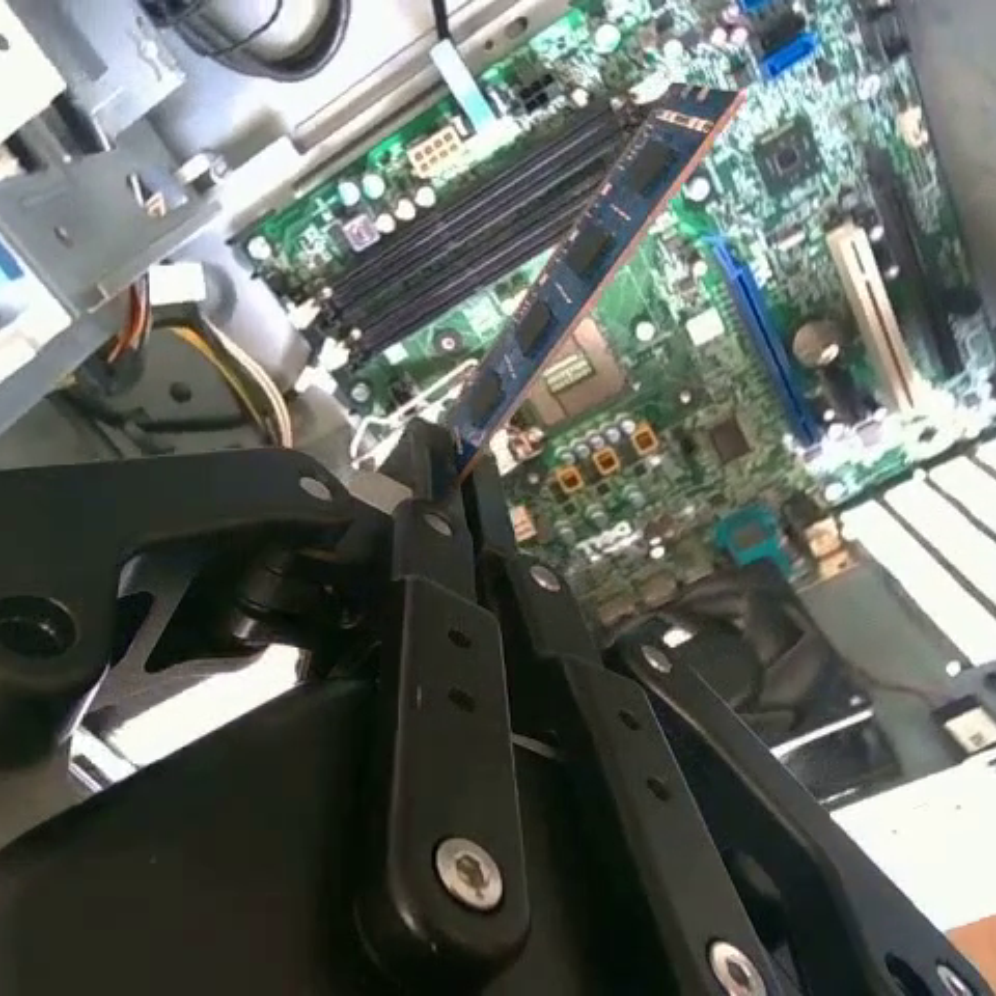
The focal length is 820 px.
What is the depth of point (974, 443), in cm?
36.4
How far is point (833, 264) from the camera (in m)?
0.329
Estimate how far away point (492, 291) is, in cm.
33.6
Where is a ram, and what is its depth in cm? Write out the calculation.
Position in the image: (604, 227)
Edge pixels: (457, 434), (709, 89)
Apparent size = sqrt((709 - 457)^2 + (434 - 89)^2) = 427 px
True size: about 7.2 cm
Depth = focal length * true size / apparent size = 820 * 7.2 / 427 = 13.8 cm
